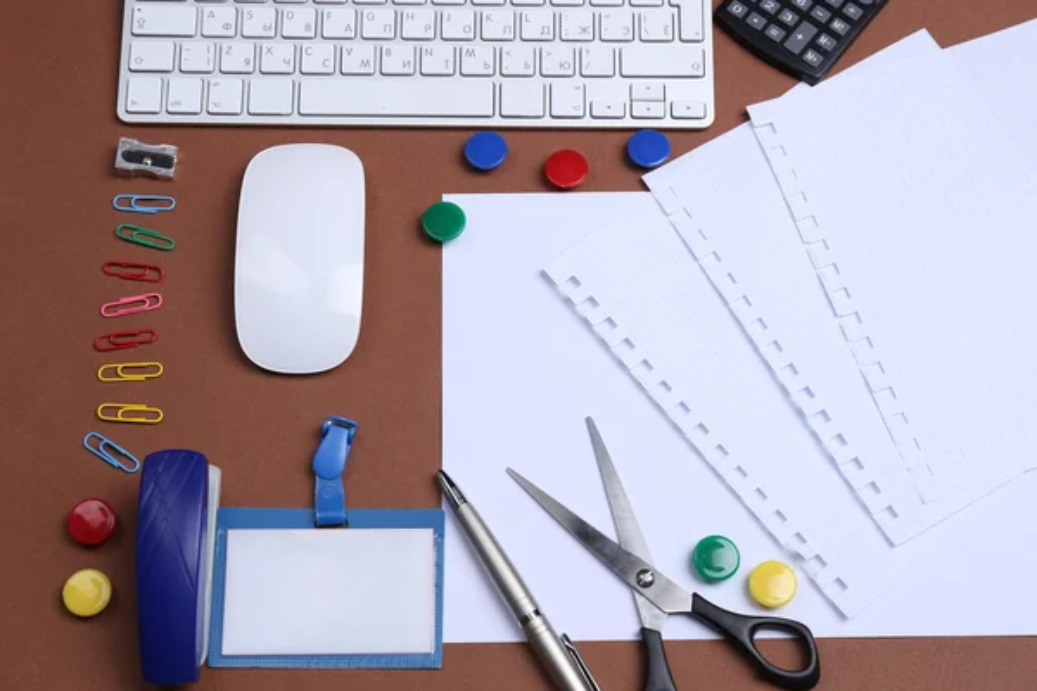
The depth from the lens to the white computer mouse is seventy-three centimetres.
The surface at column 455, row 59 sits seventy-eight centimetres from the camera.
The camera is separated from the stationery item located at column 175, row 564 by sixty-eight centimetres.
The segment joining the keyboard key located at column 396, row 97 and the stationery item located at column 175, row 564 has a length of twenty-five centimetres.
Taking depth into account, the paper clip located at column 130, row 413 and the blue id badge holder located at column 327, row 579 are twelve centimetres apart.
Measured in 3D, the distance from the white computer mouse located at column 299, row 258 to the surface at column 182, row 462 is eleven centimetres.
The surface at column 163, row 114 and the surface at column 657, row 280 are twenty-five centimetres apart.
